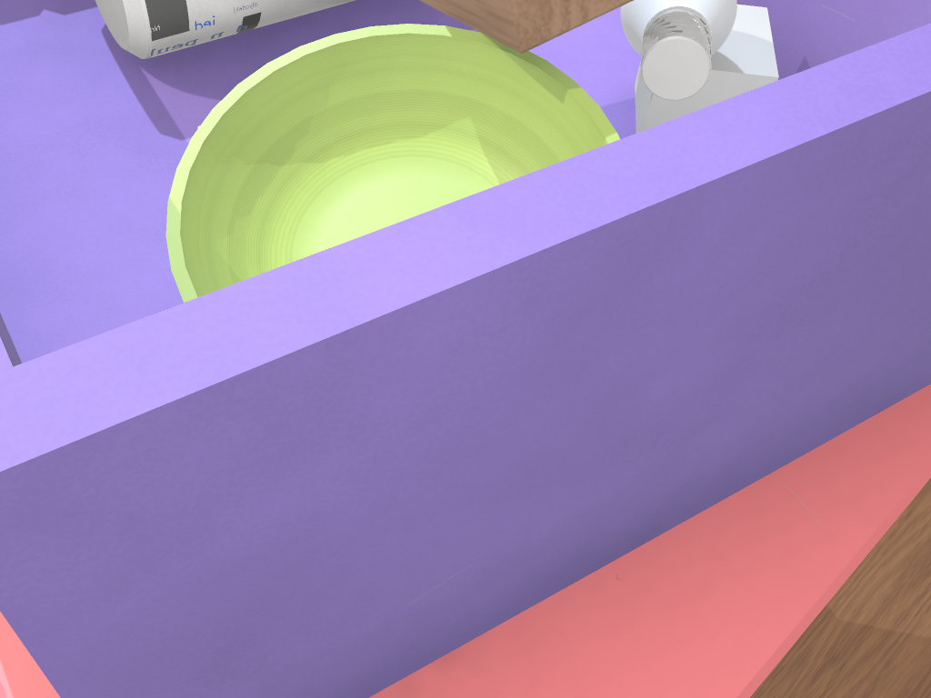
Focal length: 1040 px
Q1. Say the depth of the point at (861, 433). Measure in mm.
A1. 257

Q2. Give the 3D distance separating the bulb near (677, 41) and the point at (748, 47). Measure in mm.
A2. 58

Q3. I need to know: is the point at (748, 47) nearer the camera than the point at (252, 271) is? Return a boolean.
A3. false

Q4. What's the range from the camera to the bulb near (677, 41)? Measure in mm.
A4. 240

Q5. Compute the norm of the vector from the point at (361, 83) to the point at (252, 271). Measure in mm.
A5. 54

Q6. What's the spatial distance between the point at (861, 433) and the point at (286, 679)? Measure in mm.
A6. 156

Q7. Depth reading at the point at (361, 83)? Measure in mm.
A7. 249

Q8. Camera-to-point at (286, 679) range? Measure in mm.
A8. 176

